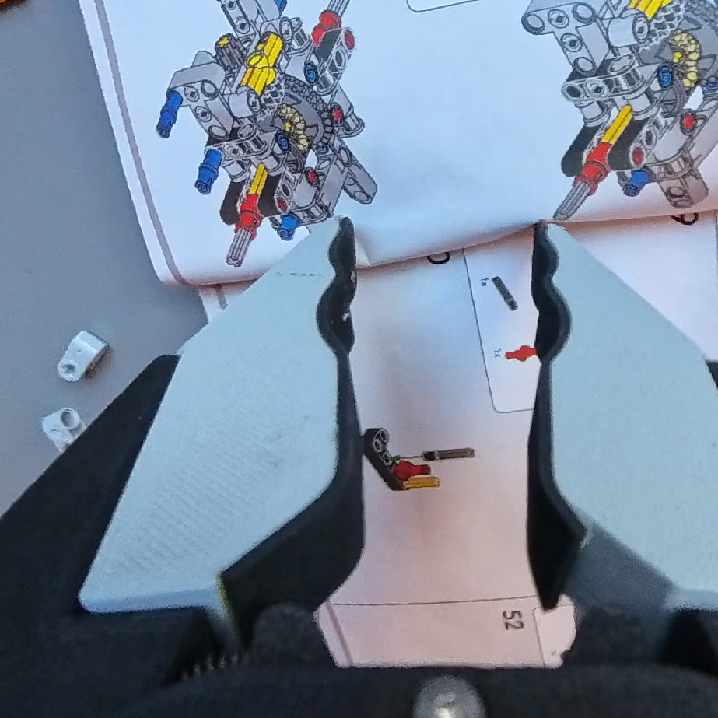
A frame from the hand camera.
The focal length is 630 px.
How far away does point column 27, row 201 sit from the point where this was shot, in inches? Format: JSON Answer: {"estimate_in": 7.5}
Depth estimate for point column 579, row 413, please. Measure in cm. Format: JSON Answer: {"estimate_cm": 8.2}
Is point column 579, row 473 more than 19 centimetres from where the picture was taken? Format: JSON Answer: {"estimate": false}
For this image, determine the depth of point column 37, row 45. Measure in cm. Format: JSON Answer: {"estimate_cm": 16.5}
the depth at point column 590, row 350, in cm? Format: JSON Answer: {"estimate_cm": 9.2}
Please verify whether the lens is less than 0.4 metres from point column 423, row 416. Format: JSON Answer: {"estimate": true}
